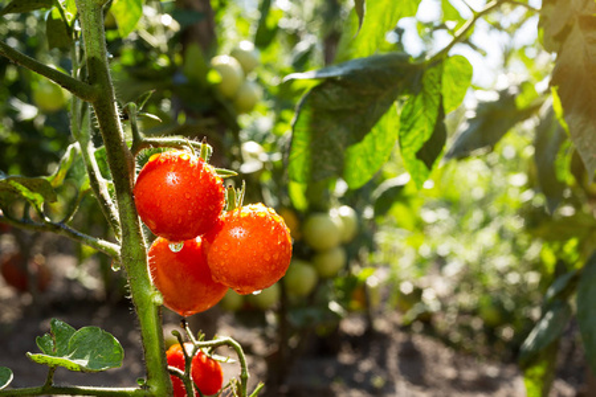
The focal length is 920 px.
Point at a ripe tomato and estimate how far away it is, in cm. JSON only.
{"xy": [179, 195], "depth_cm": 54.7}
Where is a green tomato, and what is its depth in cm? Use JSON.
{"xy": [228, 74], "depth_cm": 103.0}
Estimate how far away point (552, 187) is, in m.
0.857
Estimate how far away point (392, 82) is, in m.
0.696
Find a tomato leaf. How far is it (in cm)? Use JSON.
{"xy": [343, 113], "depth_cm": 70.5}
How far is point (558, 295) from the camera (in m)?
0.931
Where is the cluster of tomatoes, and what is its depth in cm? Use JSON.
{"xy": [239, 76], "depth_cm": 104.7}
